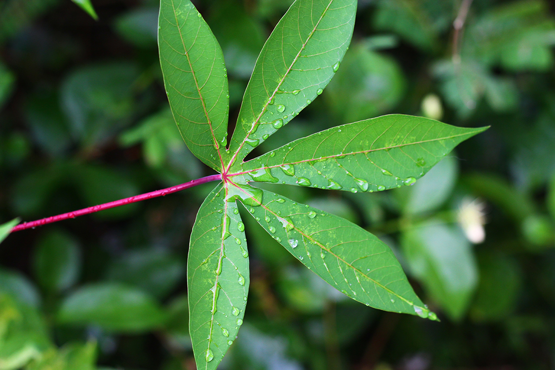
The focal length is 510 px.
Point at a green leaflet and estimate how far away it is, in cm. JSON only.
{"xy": [361, 154], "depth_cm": 22.3}
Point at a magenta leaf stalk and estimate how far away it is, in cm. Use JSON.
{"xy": [117, 203], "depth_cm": 22.1}
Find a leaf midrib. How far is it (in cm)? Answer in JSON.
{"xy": [341, 154], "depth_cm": 22.4}
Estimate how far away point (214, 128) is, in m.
0.230
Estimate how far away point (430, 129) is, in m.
0.215
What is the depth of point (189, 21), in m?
0.208
